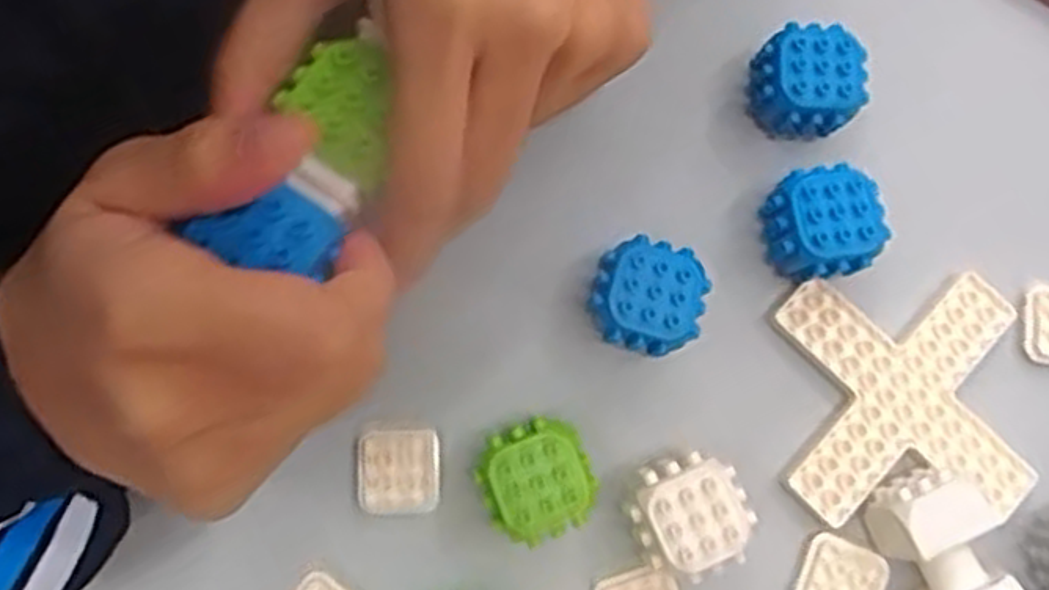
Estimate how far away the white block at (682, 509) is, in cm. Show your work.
Edge pixels: (664, 456), (716, 569)
True size ≈ 4.2 cm
Size in pixels = √((716 - 664)² + (569 - 456)²) = 124 px
Focal length ≈ 1050 px
Distance = focal length · true size / size in pixels = 1050 · 4.2 / 124 = 35.6 cm
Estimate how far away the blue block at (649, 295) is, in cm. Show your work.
Edge pixels: (592, 280), (703, 313)
True size ≈ 4.1 cm
Size in pixels = √((703 - 592)² + (313 - 280)²) = 116 px
Distance = focal length · true size / size in pixels = 1050 · 4.1 / 116 = 37.1 cm
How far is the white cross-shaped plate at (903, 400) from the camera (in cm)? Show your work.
Edge pixels: (784, 479), (1037, 479)
True size ≈ 9.0 cm
Size in pixels = 1037 - 784 = 253 px
Distance = focal length · true size / size in pixels = 1050 · 9.0 / 253 = 37.4 cm
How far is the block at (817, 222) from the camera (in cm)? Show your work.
Edge pixels: (761, 228), (891, 229)
True size ≈ 4.6 cm
Size in pixels = √((891 - 761)² + (229 - 228)²) = 130 px
Distance = focal length · true size / size in pixels = 1050 · 4.6 / 130 = 37.2 cm
